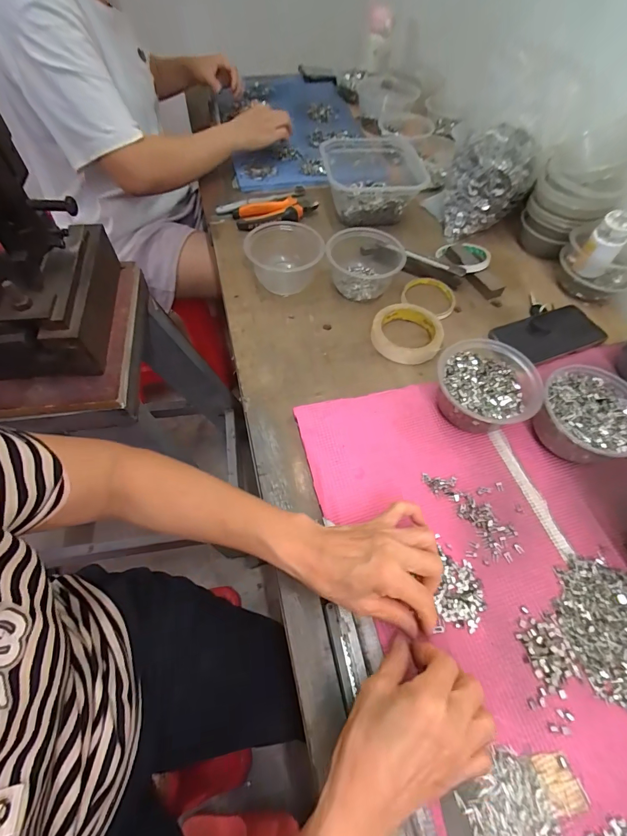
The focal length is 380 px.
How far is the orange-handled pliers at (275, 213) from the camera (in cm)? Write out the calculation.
Opposite edges: (234, 220), (319, 203)
True size across the line of sight ≈ 15.3 cm
Size in pixels = sqrt((319 - 234)^2 + (220 - 203)^2) = 87 px
Distance from the camera = focal length * true size / size in pixels = 380 * 15.3 / 87 = 66.8 cm
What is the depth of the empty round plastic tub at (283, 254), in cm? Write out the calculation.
Opposite edges: (243, 250), (325, 250)
True size across the line of sight ≈ 12.6 cm
Size in pixels = 325 - 243 = 82 px
Distance from the camera = focal length * true size / size in pixels = 380 * 12.6 / 82 = 58.4 cm
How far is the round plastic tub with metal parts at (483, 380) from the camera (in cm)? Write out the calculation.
Opposite edges: (436, 387), (543, 387)
True size across the line of sight ≈ 12.9 cm
Size in pixels = 543 - 436 = 107 px
Distance from the camera = focal length * true size / size in pixels = 380 * 12.9 / 107 = 45.8 cm
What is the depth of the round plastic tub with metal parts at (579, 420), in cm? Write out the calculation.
Opposite edges: (579, 364), (579, 463)
True size across the line of sight ≈ 11.5 cm
Size in pixels = 463 - 364 = 99 px
Distance from the camera = focal length * true size / size in pixels = 380 * 11.5 / 99 = 44.1 cm
